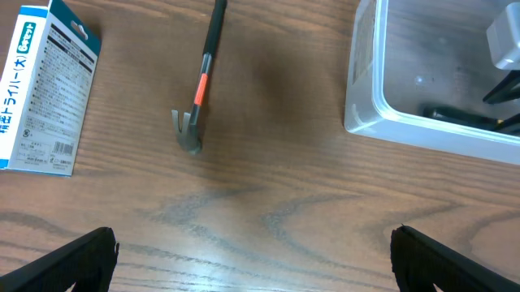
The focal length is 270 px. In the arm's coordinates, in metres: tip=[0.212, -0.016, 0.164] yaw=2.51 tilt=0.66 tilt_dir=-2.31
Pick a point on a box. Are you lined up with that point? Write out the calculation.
Box: pixel (47, 76)
Spot straight below the gripper: (245, 214)
Offset right in the picture ≈ -0.169 m
Offset up in the picture ≈ 0.113 m
Picture right, in the arm's axes = (cos(yaw), sin(yaw)) = (cos(2.51), sin(2.51)) = (-0.807, 0.590)
Picture up, in the arm's axes = (-sin(yaw), cos(yaw)) = (-0.590, -0.807)
Move = offset right × picture right + offset up × picture up = -0.169 × (-0.807, 0.590) + 0.113 × (-0.590, -0.807) = (0.070, -0.191) m
Goal = tip + move = (0.212, -0.016) + (0.070, -0.191) = (0.282, -0.207) m
Distance to move = √(0.070² + (-0.191)²) = 0.203 m
Lined up (within 0.02 m)? 0.203 ≥ 0.02, so no
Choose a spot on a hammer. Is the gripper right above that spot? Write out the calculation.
Hammer: pixel (187, 130)
Spot straight below the gripper: (245, 214)
Offset right in the picture ≈ -0.058 m
Offset up in the picture ≈ 0.079 m
Picture right, in the arm's axes = (cos(yaw), sin(yaw)) = (cos(2.51), sin(2.51)) = (-0.807, 0.590)
Picture up, in the arm's axes = (-sin(yaw), cos(yaw)) = (-0.590, -0.807)
Move = offset right × picture right + offset up × picture up = -0.058 × (-0.807, 0.590) + 0.079 × (-0.590, -0.807) = (0.000, -0.098) m
Goal = tip + move = (0.212, -0.016) + (0.000, -0.098) = (0.212, -0.114) m
Distance to move = √(0.000² + (-0.098)²) = 0.098 m
Lined up (within 0.02 m)? 0.098 ≥ 0.02, so no
